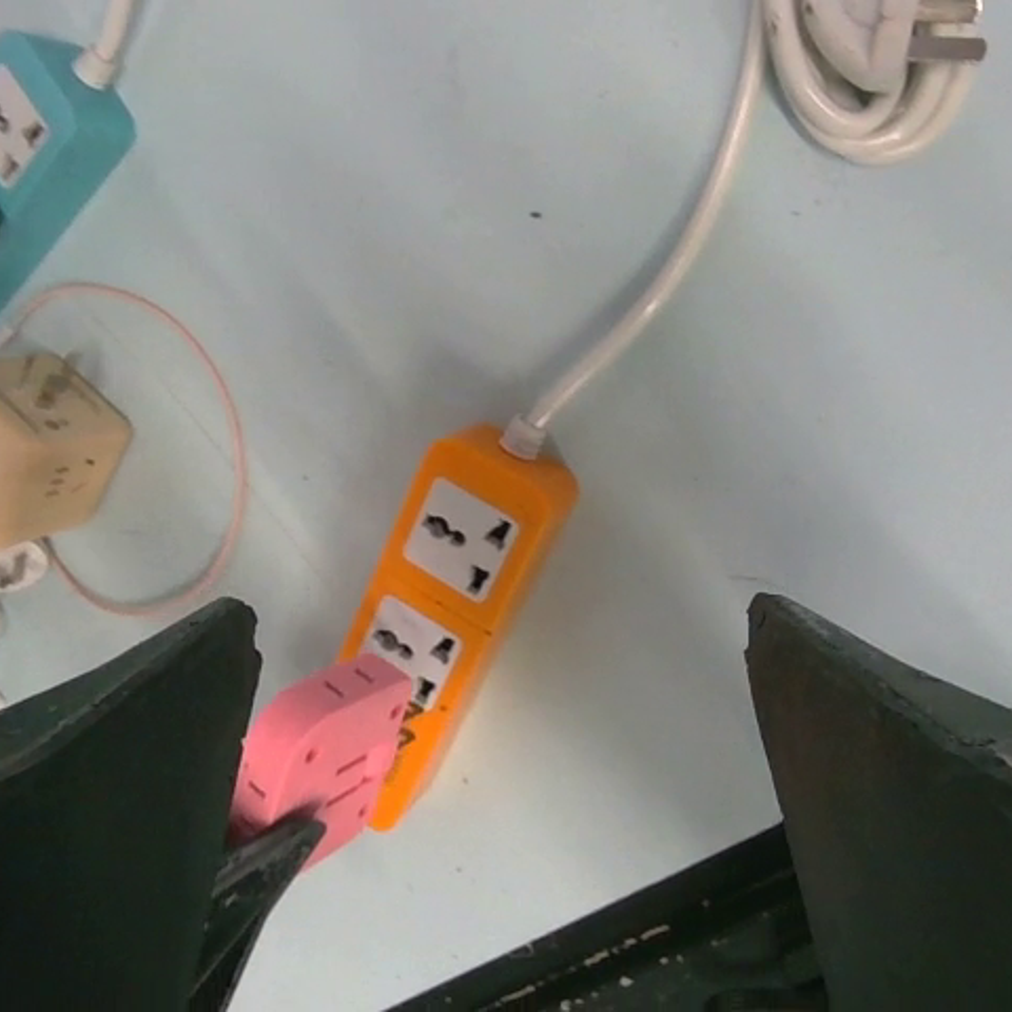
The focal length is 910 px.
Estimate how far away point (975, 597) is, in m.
0.282
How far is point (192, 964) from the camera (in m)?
0.119
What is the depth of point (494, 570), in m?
0.308
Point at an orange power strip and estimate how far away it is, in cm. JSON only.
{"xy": [485, 511], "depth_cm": 30.4}
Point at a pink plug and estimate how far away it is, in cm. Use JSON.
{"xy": [319, 753], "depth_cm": 25.1}
